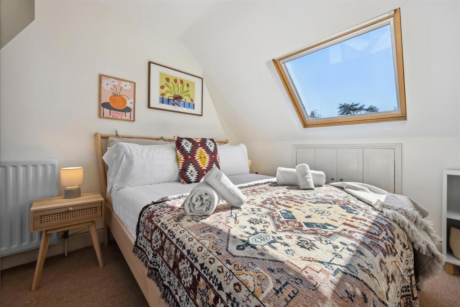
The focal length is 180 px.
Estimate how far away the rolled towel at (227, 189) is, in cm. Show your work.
Opposite edges: (207, 172), (243, 204)
Actual span ≈ 24.4 cm
Span in the image = √((243 - 207)² + (204 - 172)²) = 48 px
Depth = focal length · actual span / span in the image = 180 · 24.4 / 48 = 91.5 cm
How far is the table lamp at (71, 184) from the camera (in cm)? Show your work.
Opposite edges: (72, 166), (72, 198)
Actual span ≈ 25.8 cm
Span in the image = 198 - 166 = 32 px
Depth = focal length · actual span / span in the image = 180 · 25.8 / 32 = 145.1 cm
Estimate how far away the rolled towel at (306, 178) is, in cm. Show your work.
Opposite edges: (300, 163), (307, 189)
Actual span ≈ 20.1 cm
Span in the image = √((307 - 300)² + (189 - 163)²) = 27 px
Depth = focal length · actual span / span in the image = 180 · 20.1 / 27 = 134.0 cm
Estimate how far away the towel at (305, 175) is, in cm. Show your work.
Opposite edges: (301, 163), (307, 189)
Actual span ≈ 20.1 cm
Span in the image = √((307 - 301)² + (189 - 163)²) = 27 px
Depth = focal length · actual span / span in the image = 180 · 20.1 / 27 = 134.0 cm
